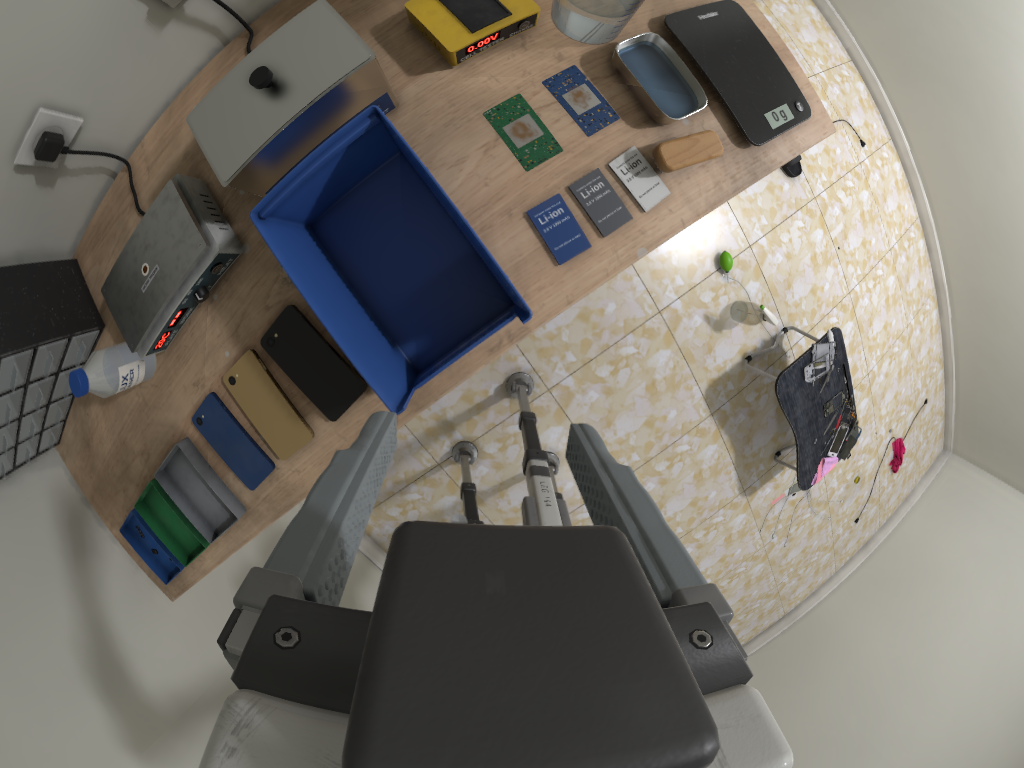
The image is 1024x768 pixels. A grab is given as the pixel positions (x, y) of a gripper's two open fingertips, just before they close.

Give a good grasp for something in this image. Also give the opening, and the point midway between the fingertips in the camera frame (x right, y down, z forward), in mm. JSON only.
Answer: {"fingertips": [[672, 134], [691, 175]], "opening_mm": 57, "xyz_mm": [207, -279, 388]}

